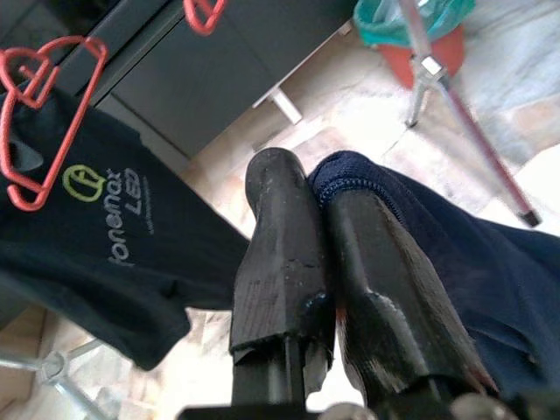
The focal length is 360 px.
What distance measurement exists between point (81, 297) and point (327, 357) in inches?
19.26

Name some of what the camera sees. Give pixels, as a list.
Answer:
- navy cloth (411, 219)

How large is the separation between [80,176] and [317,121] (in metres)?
0.786

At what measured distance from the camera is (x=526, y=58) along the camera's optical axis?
862 mm

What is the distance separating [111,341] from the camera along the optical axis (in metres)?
0.493

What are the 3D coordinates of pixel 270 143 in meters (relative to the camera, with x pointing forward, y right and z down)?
(1.207, -0.035, -0.222)

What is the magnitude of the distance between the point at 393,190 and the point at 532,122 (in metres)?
0.891

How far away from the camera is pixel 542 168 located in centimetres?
72.2

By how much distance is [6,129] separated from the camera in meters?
0.375

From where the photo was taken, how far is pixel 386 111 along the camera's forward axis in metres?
1.008

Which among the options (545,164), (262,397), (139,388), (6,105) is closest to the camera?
(262,397)

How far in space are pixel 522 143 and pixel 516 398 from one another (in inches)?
34.75

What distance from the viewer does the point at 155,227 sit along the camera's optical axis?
603mm

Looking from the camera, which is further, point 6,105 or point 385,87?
point 385,87

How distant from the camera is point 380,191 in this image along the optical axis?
3.13 inches

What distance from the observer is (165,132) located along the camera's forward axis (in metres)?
0.948

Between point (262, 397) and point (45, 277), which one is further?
point (45, 277)

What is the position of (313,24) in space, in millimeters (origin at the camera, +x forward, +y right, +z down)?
(895, 83, -467)
